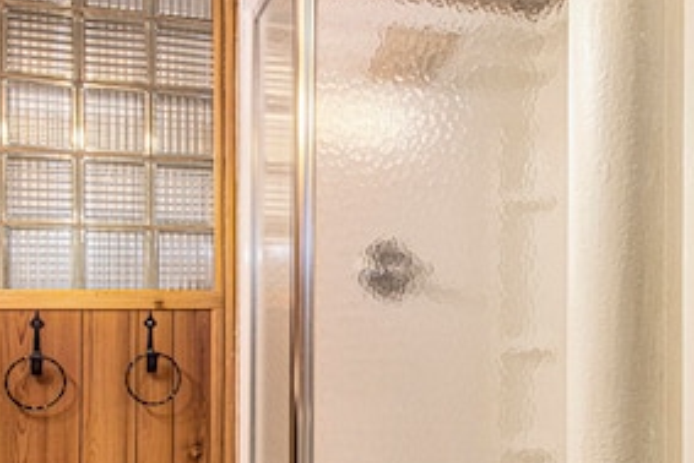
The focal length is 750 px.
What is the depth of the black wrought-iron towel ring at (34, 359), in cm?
212.9
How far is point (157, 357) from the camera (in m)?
2.23
